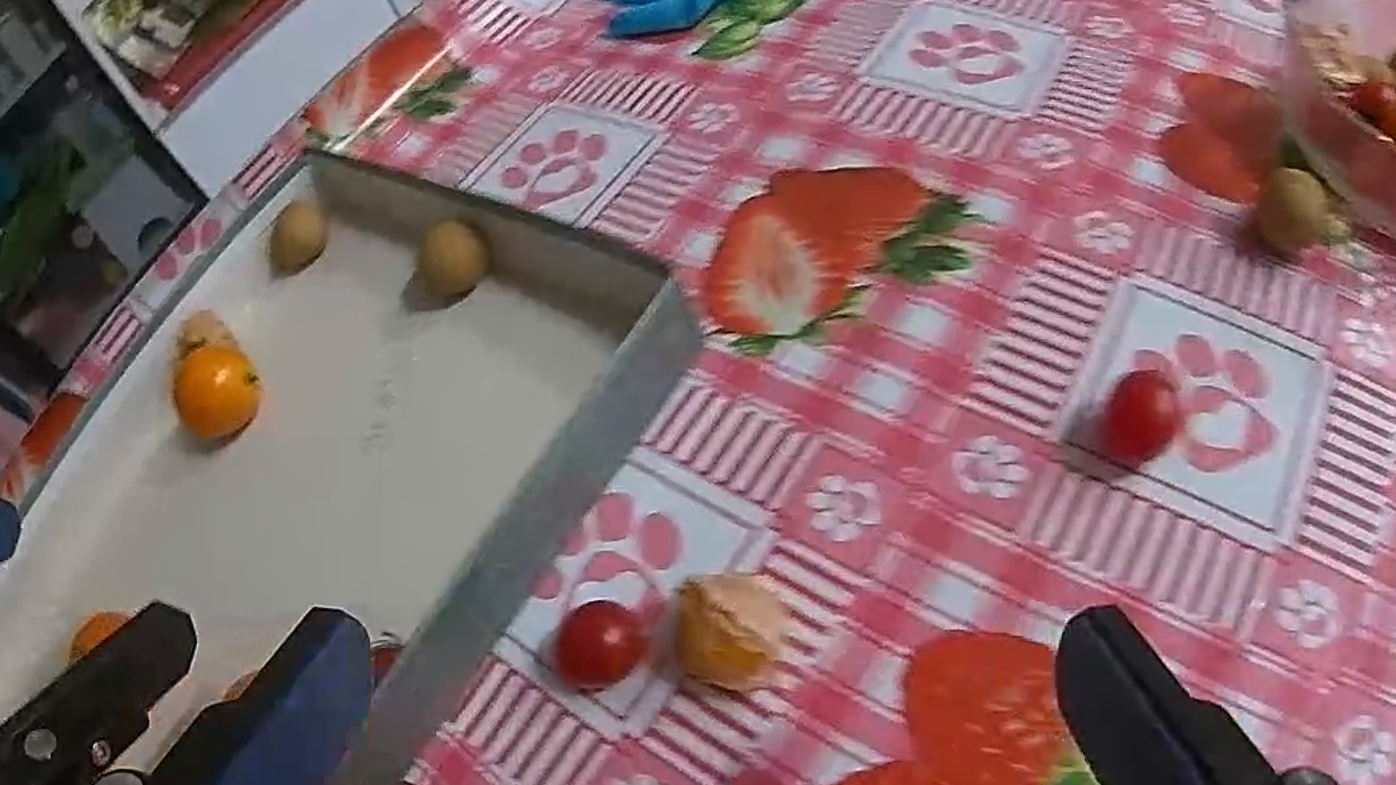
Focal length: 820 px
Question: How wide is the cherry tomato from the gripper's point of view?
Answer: Approx. 1.0 inches.

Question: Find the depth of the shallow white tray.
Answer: Approx. 8.4 inches.

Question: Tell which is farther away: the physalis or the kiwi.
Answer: The kiwi.

